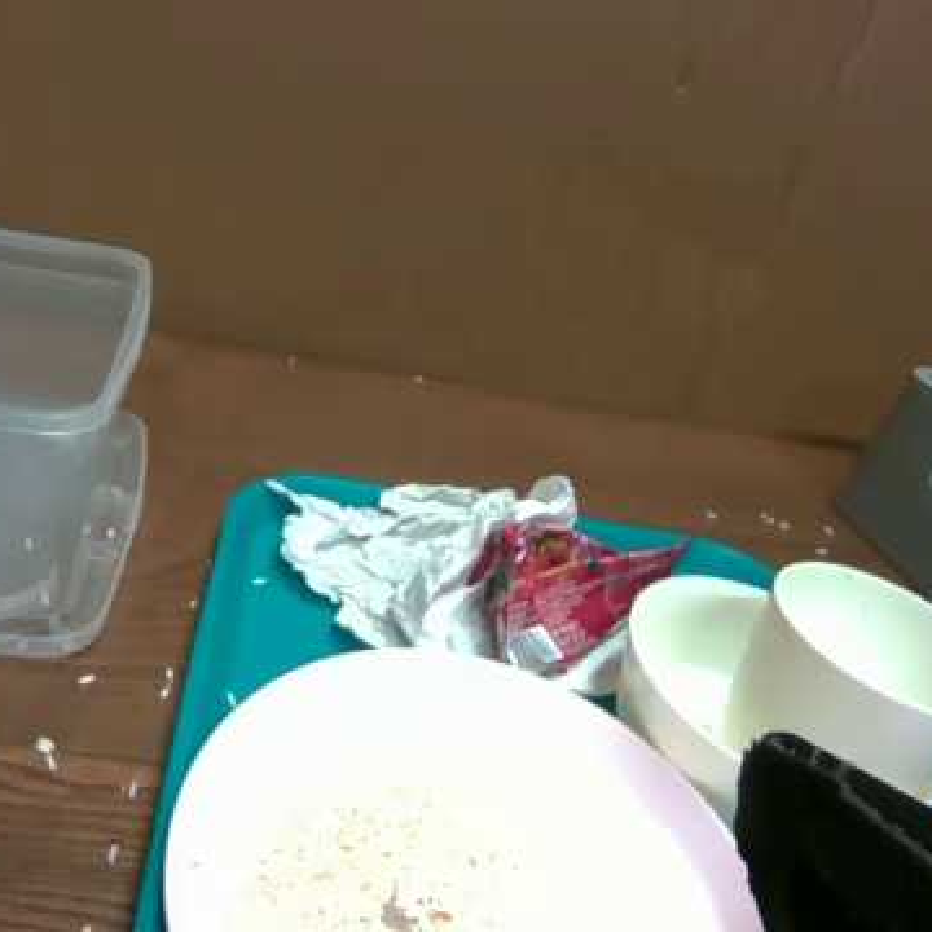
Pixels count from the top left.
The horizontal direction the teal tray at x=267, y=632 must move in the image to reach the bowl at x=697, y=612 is right.
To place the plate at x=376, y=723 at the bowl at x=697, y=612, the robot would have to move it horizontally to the right in the image.
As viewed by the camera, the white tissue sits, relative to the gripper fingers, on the right.
